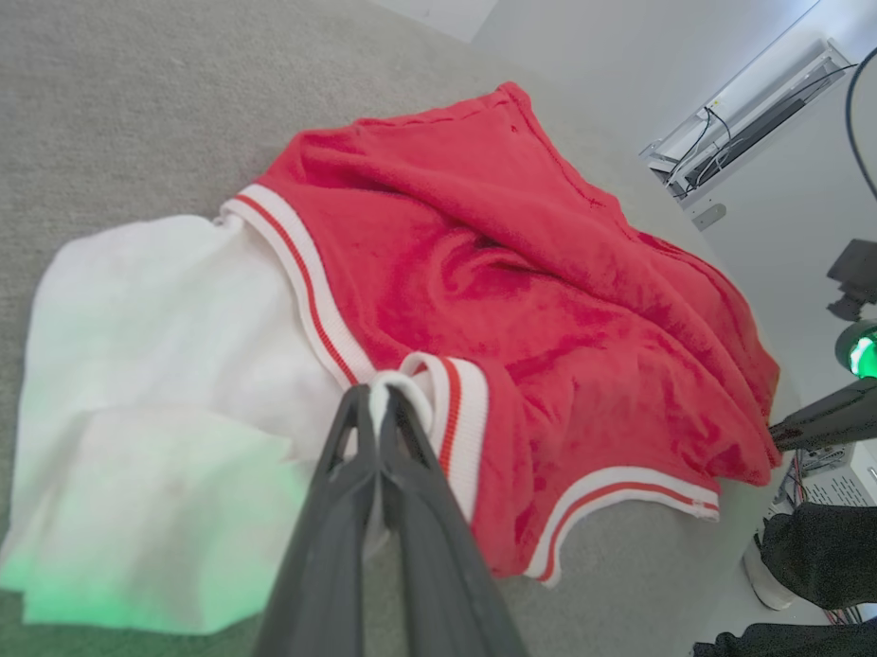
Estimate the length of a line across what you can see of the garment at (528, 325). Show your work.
Physical size ≈ 23.5 cm
Edge pixels: (360, 121), (680, 509)
Size in pixels = √((680 - 360)² + (509 - 121)²) = 503 px
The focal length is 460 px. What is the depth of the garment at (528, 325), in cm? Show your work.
Depth = focal length · physical size / size in pixels = 460 · 23.5 / 503 = 21.5 cm
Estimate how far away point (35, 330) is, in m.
0.105
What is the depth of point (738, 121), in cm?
113.8
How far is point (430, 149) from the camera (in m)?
0.225
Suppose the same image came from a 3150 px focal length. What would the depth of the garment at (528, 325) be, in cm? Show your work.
Depth = focal length · physical size / size in pixels = 3150 · 23.5 / 503 = 147.2 cm
